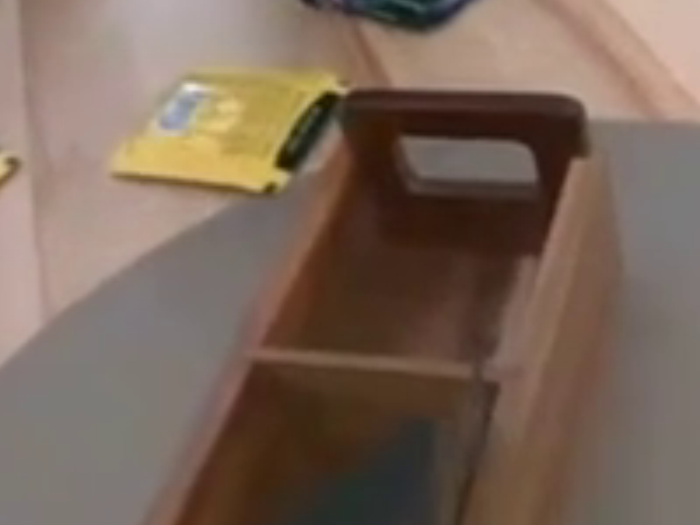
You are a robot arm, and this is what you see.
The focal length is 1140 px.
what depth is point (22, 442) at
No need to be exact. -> 0.35 metres.
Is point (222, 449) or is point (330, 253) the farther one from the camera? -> Point (330, 253).
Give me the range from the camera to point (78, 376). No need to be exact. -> 0.36 metres.
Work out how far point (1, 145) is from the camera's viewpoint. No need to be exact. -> 0.47 metres.
